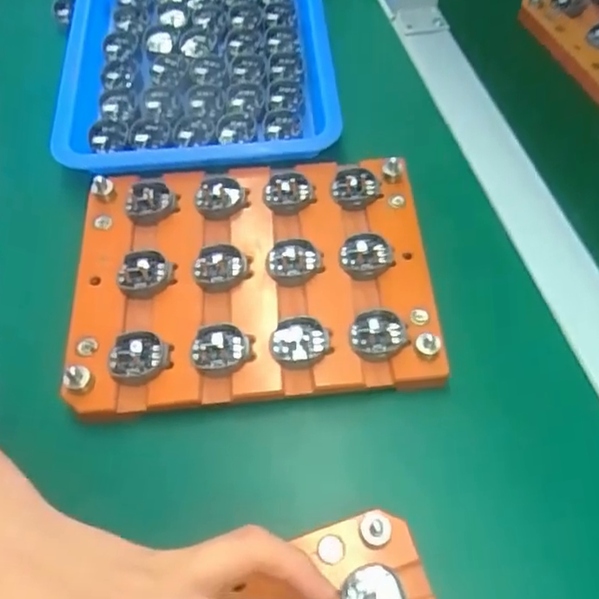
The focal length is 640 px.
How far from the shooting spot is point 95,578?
0.21 m

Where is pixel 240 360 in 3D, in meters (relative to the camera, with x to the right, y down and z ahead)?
(-0.028, 0.030, 0.323)

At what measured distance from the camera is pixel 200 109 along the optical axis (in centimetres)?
42.5

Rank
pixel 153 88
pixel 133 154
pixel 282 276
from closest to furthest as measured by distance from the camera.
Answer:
pixel 282 276 < pixel 133 154 < pixel 153 88

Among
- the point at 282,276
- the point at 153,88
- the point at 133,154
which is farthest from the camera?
the point at 153,88

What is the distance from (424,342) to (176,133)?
0.21 meters

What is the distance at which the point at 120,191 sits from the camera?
0.38 m

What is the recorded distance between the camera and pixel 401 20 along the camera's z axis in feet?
1.56

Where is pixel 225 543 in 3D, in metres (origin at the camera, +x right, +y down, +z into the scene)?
(-0.025, 0.086, 0.232)

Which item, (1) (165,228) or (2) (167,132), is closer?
(1) (165,228)

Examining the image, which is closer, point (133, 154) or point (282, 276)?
point (282, 276)

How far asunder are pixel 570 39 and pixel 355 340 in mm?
323

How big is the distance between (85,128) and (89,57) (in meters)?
0.07

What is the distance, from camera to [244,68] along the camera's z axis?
447 millimetres

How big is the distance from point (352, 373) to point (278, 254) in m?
0.08

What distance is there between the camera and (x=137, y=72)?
0.45 metres

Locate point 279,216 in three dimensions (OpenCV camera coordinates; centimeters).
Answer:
(-1.1, -4.9, 37.7)

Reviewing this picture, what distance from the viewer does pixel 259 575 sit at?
232 mm

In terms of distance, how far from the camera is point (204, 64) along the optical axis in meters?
0.44

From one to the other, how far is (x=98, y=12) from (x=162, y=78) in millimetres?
92

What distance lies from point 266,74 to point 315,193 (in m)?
0.12

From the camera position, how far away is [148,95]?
0.44 m

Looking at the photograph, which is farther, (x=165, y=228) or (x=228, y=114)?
(x=228, y=114)
